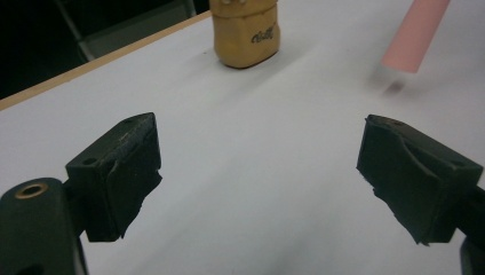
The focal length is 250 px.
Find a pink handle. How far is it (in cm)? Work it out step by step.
Location: (403, 57)
Opposite edges: (401, 25), (431, 39)
Apparent span = √((431 − 401)² + (39 − 25)²) = 33 px
True span ≈ 2.7 cm
Distance from the camera = focal length × true span ÷ apparent span = 250 × 2.7 ÷ 33 = 20.5 cm
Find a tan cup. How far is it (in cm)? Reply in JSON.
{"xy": [246, 28], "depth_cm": 26.9}
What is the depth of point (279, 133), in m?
0.213
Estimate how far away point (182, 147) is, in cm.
22.0
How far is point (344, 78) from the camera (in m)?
0.258
